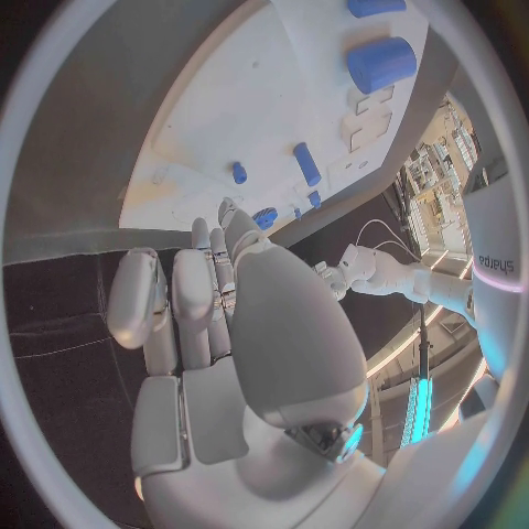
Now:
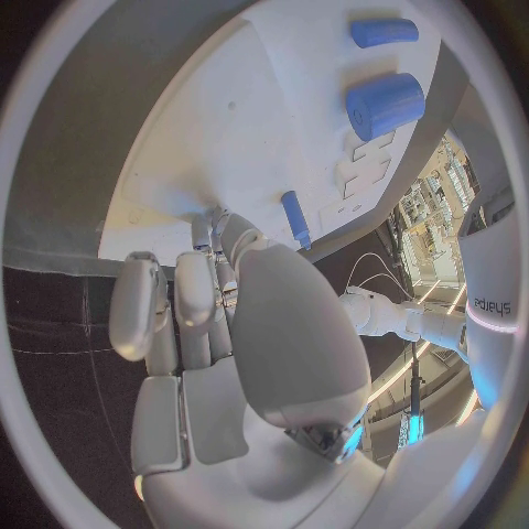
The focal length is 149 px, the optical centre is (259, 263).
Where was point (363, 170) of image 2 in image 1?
[366, 123]
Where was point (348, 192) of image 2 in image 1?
[354, 145]
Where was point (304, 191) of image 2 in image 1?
[314, 143]
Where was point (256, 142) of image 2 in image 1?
[272, 98]
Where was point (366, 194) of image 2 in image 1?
[371, 150]
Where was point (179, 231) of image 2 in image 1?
[199, 190]
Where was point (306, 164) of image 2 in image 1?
[315, 118]
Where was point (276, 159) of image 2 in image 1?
[289, 113]
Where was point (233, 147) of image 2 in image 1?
[253, 101]
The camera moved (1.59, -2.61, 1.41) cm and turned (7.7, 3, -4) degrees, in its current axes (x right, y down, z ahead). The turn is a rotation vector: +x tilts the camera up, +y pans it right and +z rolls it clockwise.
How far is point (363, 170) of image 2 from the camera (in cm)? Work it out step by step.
In image 1: (366, 123)
Lens distortion: too large to triangulate
Depth by eye ≈ 13.6 cm
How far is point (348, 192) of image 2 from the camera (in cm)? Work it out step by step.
In image 1: (354, 145)
Lens distortion: too large to triangulate
Depth by eye ≈ 16.4 cm
